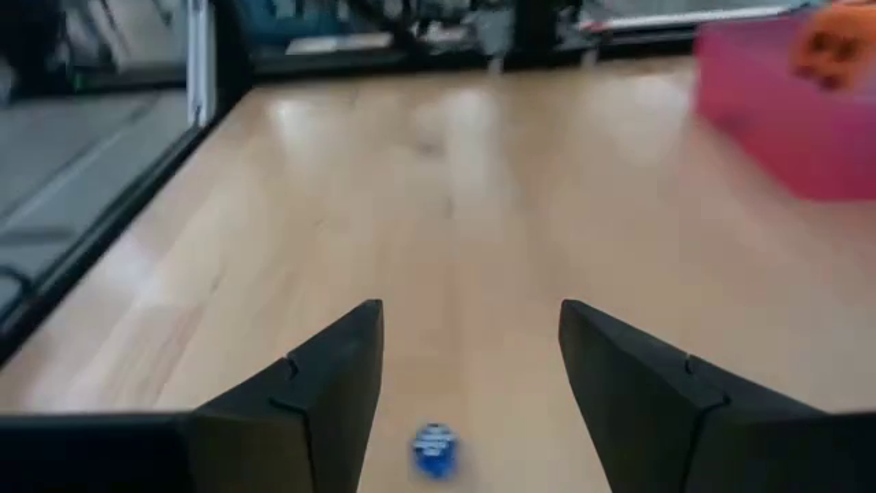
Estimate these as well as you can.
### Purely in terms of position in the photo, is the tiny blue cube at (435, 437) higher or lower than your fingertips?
lower

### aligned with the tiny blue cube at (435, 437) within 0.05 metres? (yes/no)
no

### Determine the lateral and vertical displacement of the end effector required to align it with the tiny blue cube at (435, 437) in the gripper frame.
1.1 centimetres left, then 6.9 centimetres down

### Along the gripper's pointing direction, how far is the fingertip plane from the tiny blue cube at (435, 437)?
about 3.2 centimetres

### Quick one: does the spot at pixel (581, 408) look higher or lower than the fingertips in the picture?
lower

